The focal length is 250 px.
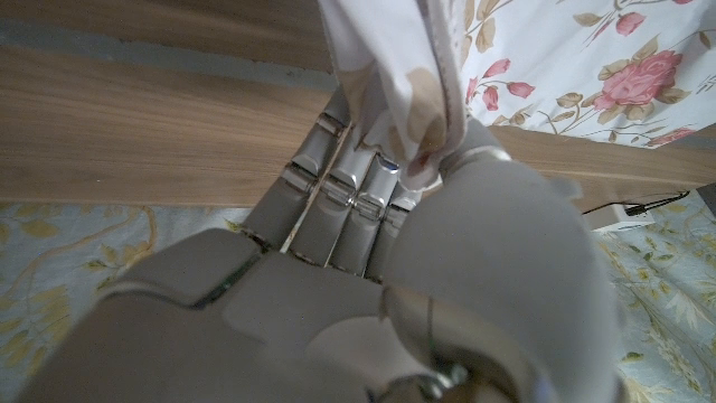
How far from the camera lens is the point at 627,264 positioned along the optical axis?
24.77 inches

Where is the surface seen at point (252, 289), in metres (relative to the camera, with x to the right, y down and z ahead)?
(-0.027, 0.018, 0.061)

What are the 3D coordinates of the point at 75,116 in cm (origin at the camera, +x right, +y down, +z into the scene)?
(-25.0, -7.5, 21.7)

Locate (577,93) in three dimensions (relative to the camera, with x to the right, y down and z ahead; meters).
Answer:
(0.197, -0.099, 0.227)

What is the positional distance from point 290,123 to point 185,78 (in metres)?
0.089

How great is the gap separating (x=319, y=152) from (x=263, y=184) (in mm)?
280

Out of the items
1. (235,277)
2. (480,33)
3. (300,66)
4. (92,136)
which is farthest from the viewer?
(92,136)

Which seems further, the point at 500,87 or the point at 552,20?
the point at 500,87

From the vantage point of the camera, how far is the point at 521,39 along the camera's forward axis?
16.8 centimetres

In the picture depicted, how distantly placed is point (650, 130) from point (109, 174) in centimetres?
62.5

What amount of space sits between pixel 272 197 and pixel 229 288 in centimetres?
3.8

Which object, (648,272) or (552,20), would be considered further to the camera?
(648,272)

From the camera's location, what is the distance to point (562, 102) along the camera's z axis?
23.4 centimetres

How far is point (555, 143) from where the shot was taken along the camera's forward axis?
1.117ft

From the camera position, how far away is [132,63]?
0.182 metres

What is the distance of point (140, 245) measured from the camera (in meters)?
0.374

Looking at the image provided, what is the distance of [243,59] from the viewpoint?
0.620 ft

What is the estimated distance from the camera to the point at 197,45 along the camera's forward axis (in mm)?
177

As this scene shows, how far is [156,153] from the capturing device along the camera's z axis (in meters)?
0.271

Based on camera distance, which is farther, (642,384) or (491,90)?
(642,384)

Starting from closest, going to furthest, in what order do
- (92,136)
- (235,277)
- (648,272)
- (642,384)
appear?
(235,277)
(92,136)
(642,384)
(648,272)

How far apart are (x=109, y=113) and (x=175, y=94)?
66 millimetres

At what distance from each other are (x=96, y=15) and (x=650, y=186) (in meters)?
0.865
